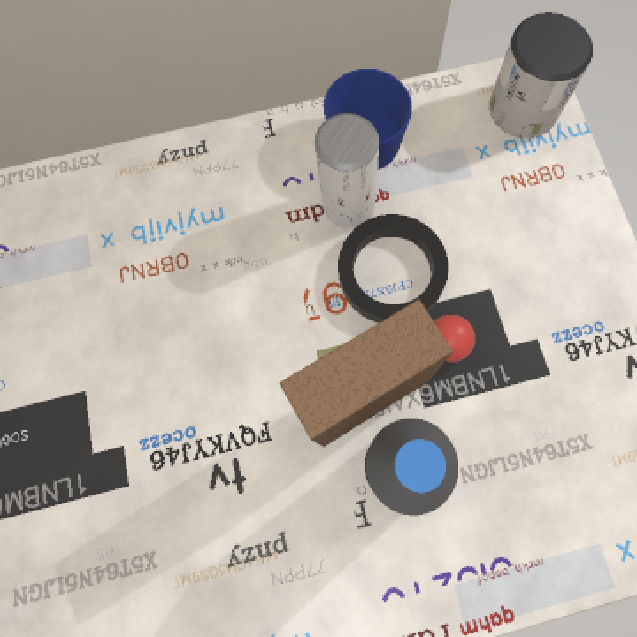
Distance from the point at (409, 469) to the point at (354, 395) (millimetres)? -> 67mm.
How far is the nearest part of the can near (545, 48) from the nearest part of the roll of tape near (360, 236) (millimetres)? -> 144mm.
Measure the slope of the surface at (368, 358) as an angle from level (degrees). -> 0°.
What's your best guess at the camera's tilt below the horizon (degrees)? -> 76°.
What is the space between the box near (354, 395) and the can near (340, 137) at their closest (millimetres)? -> 125mm.
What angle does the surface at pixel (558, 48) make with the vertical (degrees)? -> 90°.
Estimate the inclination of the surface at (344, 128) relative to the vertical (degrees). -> 90°.
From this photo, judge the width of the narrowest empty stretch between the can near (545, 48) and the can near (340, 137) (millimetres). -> 153mm.
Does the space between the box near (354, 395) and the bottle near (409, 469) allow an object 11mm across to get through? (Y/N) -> Y.
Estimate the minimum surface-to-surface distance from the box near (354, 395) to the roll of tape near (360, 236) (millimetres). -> 18mm.
